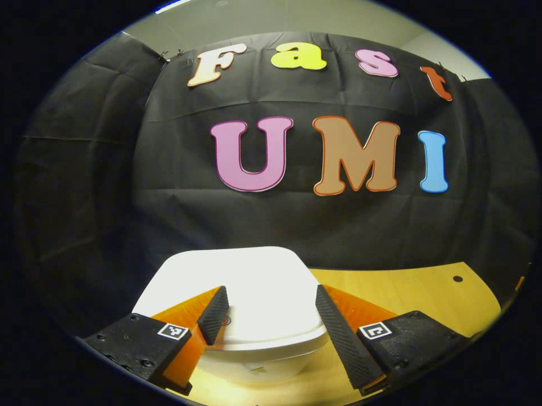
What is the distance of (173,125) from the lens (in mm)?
641

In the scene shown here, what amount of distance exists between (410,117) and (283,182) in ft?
1.944

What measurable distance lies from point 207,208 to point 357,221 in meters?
0.594

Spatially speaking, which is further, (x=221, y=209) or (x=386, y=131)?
(x=221, y=209)

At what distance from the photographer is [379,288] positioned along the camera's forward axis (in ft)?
1.497

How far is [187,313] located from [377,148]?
2.245 ft

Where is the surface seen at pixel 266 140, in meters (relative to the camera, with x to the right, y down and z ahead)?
(-0.016, -0.253, 0.595)

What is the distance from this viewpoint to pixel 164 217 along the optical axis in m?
0.711

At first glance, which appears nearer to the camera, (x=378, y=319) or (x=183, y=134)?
(x=378, y=319)

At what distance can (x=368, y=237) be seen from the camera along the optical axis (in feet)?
2.037

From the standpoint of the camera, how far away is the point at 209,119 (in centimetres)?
61.7

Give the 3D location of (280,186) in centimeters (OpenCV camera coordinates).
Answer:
(3.5, -6.5, 63.1)

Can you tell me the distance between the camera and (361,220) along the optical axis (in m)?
0.612

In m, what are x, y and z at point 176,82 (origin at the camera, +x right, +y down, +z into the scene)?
(-0.467, -0.675, 0.591)

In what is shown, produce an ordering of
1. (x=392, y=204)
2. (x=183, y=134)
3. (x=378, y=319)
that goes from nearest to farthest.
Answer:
(x=378, y=319), (x=392, y=204), (x=183, y=134)

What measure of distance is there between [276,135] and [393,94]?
51.8 centimetres

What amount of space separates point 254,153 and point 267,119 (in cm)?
15.3

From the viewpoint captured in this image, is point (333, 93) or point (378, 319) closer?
point (378, 319)

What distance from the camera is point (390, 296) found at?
0.404 metres

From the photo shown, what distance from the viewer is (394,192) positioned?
21.67 inches

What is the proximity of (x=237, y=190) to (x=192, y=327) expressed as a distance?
60.8 cm

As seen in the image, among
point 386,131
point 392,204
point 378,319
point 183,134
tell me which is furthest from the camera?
point 183,134

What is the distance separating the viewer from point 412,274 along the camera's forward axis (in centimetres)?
50.3
